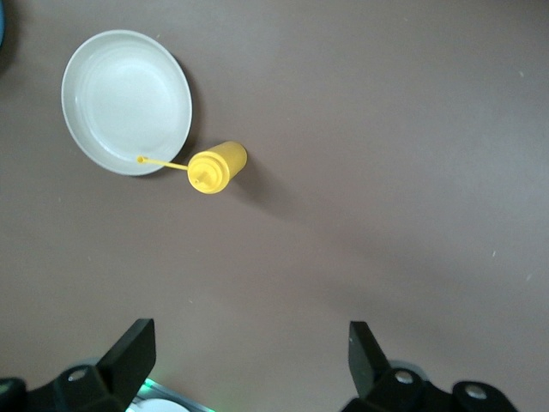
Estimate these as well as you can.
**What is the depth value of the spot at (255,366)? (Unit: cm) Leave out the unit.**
58.6

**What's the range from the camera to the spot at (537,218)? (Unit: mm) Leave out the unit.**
467

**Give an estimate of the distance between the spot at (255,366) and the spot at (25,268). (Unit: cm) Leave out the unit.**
45.1

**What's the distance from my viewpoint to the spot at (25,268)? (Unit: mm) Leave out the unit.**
594

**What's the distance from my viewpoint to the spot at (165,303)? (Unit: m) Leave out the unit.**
0.577

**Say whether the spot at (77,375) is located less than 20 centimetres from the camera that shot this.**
yes

